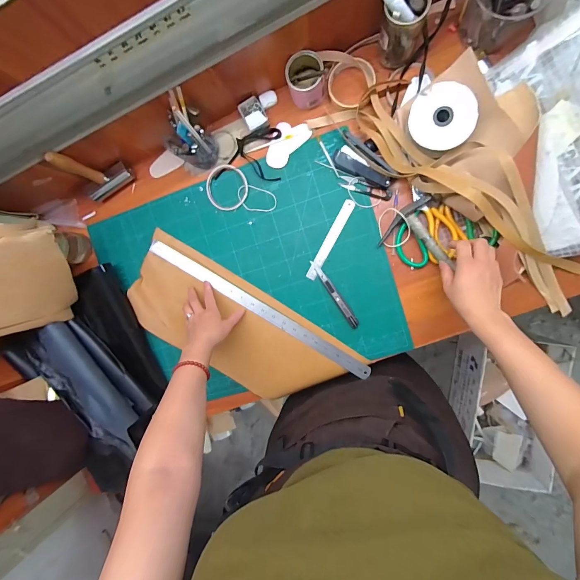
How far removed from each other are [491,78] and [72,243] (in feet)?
2.798

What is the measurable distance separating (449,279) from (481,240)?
0.260 ft

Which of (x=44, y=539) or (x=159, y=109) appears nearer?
(x=159, y=109)

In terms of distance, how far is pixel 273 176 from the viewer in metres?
0.629

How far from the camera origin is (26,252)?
0.543 meters

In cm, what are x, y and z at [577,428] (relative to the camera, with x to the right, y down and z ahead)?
(29.9, 14.4, 33.1)

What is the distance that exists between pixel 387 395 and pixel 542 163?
0.438 meters

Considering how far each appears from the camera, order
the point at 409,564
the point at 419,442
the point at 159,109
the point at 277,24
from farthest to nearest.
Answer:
the point at 159,109 > the point at 277,24 > the point at 419,442 > the point at 409,564

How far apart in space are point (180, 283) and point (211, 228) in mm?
135

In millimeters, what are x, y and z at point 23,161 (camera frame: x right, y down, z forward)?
(-460, -222, 550)

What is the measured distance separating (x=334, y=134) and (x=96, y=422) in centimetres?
75.9

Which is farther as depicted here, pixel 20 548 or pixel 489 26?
pixel 20 548

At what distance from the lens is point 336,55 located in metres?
0.562

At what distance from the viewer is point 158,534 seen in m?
0.307

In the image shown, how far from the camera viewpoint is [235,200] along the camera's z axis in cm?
64.4

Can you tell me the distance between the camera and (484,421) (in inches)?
46.84

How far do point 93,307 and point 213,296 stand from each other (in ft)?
0.870

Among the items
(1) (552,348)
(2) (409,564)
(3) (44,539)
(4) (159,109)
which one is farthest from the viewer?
(3) (44,539)

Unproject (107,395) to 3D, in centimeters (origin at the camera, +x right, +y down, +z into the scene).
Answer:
(-37.7, 21.7, 65.7)

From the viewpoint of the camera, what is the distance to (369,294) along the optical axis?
0.629 meters

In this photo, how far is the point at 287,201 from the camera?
63.2 centimetres

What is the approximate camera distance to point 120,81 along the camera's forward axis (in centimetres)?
50.7

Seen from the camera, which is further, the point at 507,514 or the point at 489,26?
the point at 507,514
